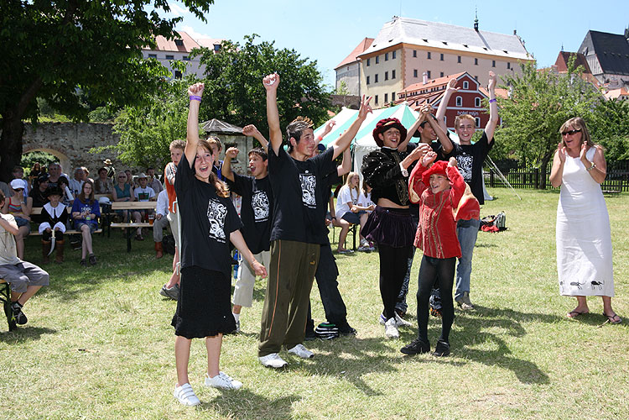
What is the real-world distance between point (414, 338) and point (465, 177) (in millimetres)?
1836

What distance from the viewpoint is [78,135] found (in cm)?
2538

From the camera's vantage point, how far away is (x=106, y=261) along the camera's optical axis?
9.50 metres

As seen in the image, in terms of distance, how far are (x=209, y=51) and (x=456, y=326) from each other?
34.5 metres

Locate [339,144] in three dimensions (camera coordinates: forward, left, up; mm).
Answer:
(4504, -211, 554)

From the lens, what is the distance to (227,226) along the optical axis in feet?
12.3

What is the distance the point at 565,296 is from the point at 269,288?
13.1 feet

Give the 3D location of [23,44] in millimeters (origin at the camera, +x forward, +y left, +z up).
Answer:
(12062, 6653, 3781)

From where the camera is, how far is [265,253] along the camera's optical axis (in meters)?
5.14

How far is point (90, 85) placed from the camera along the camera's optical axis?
12875 mm

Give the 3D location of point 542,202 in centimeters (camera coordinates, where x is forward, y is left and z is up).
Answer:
(2039, -879, 28)

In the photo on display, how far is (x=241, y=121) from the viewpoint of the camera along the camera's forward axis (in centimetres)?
3519

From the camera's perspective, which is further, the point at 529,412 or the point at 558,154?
the point at 558,154

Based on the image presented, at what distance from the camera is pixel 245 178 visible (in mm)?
5082

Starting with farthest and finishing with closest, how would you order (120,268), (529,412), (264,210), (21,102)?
(21,102)
(120,268)
(264,210)
(529,412)

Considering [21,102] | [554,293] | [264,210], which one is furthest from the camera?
[21,102]

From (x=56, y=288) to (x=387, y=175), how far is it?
519 centimetres

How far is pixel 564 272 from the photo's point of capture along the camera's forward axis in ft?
18.1

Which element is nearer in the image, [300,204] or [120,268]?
[300,204]

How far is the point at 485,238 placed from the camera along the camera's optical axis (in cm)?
1127

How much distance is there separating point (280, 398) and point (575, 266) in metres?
3.49

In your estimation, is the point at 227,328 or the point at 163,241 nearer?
the point at 227,328

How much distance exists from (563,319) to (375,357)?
220 centimetres
